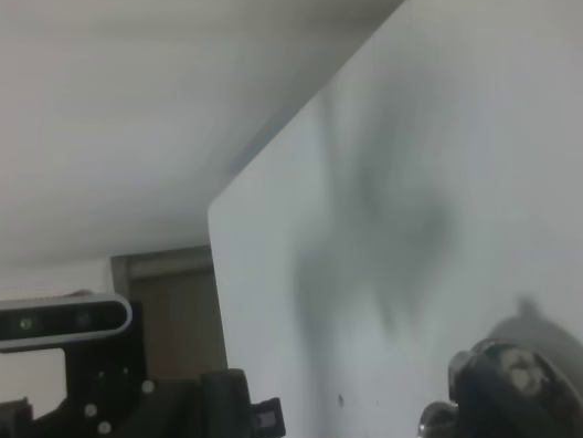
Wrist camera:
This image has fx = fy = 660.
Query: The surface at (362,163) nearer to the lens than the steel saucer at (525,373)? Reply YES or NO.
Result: NO.
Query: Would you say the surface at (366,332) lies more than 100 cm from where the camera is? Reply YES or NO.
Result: NO.
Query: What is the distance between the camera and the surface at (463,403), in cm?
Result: Roughly 11.2 cm.
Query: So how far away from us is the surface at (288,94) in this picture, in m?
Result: I'd say 0.531 m.
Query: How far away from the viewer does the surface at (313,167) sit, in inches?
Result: Estimated at 20.1 in.
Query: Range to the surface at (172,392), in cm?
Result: Maybe 10.8 cm.
